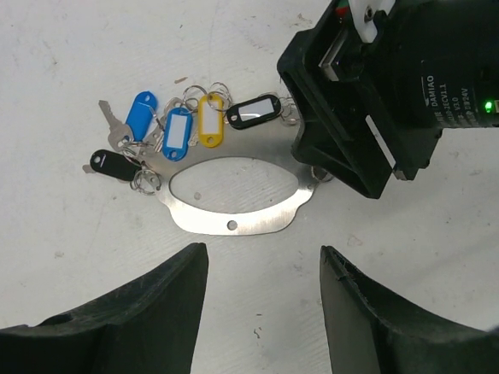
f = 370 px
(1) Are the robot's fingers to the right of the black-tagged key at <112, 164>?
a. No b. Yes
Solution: b.
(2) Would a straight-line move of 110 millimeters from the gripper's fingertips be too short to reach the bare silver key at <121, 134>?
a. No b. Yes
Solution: b.
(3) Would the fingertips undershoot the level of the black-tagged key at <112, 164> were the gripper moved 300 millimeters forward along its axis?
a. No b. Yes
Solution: a.
